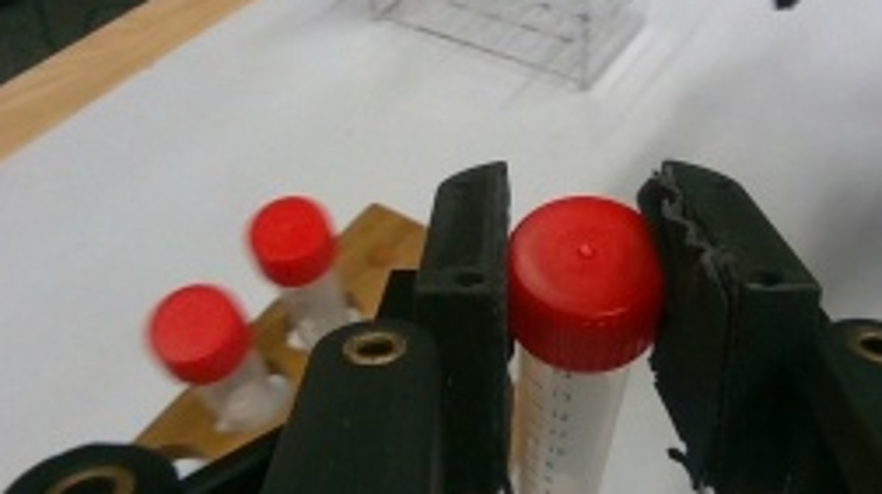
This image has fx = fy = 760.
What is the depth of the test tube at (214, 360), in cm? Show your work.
Real span ≈ 1.5 cm
Edges: (186, 380), (247, 339)
Span in the image = sqrt((247 - 186)^2 + (380 - 339)^2) = 73 px
Distance = focal length * real span / span in the image = 760 * 1.5 / 73 = 15.6 cm
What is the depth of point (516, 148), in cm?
39.9
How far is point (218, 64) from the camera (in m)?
0.459
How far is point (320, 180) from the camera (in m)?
0.388
